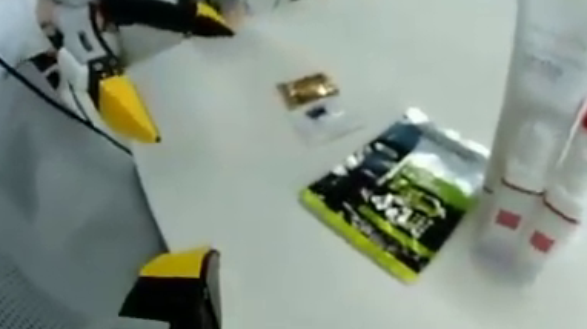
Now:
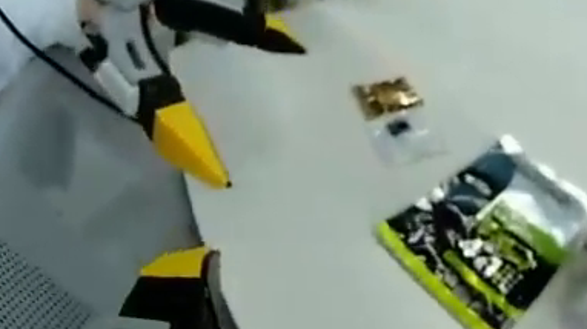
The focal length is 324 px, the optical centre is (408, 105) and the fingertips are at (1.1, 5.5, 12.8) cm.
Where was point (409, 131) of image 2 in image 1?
[326, 115]
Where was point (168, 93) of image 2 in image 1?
[111, 68]
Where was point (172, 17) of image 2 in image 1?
[116, 13]
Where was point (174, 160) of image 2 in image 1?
[116, 125]
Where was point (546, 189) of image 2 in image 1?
[451, 149]
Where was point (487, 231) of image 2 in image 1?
[397, 187]
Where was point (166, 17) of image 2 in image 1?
[111, 14]
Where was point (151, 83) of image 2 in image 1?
[97, 62]
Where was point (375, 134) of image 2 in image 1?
[297, 120]
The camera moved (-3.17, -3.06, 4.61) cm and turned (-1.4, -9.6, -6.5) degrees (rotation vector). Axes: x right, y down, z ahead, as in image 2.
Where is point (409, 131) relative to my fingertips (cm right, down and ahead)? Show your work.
Same point in image 1: (326, 115)
Lens distortion: small
Without the rotation = (326, 115) rotated by (1.4, 9.6, 6.5) degrees = (382, 101)
Parallax in y = 101 - 131 = -30 px
Pixels from centre = 101 - 105 = -4 px
Depth = (focal length × move down - pixels from centre × move ahead) / parallax = (324 × (-3.06) - (-4) × 4.61) / (-30) = (-991.44 - (-18.44)) / (-30) = -973 / (-30) = 32.4 cm
Right of the camera = (x - centre x) × depth / focal length = (409 - 408) × 32.4 / 324 = 0.1 cm
Down from the camera = (y - centre y) × depth / focal length = (131 - 105) × 32.4 / 324 = 2.6 cm
From the fingertips = (right, down, depth) - fingertips = (0.1, 2.6, 32.4) - (1.1, 5.5, 12.8) = (-1.0, -2.9, 19.6) cm
Would closing now pinch that exact spot? no
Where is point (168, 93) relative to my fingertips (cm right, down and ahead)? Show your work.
Same point in image 1: (111, 68)
Lens distortion: too large to triangulate
Depth by eye ≈ 13.7 cm
Right of the camera ≈ -12.7 cm
Down from the camera ≈ -0.7 cm
From the fingertips = (right, down, depth) - fingertips = (-12.7, -0.7, 13.7) - (1.1, 5.5, 12.8) = (-13.8, -6.2, 0.9) cm
Would closing now pinch that exact spot? no
